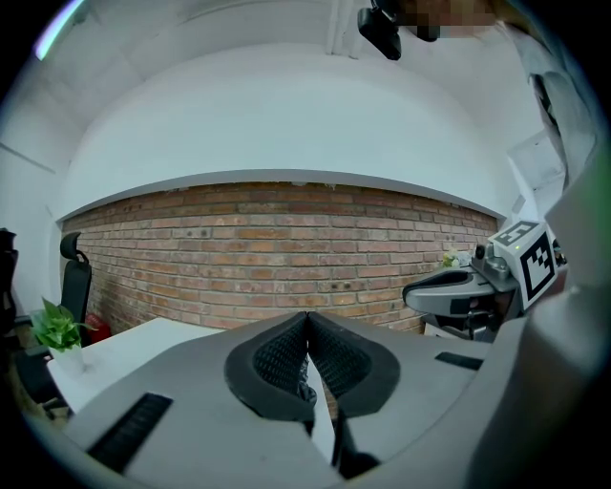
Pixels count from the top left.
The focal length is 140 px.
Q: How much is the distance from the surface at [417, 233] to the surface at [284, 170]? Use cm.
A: The segment joining the surface at [417, 233] and the surface at [284, 170] has a length of 77.2 centimeters.
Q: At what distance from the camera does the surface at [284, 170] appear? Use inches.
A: The surface at [284, 170] has a depth from the camera of 21.4 inches.
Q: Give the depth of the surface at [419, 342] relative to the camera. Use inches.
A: Seen from the camera, the surface at [419, 342] lies at a depth of 2.0 inches.
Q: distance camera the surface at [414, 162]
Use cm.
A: The z-distance from the camera to the surface at [414, 162] is 58.5 centimeters.
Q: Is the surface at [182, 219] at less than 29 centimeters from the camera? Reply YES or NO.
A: NO
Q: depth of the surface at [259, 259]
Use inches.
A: Seen from the camera, the surface at [259, 259] lies at a depth of 24.8 inches.
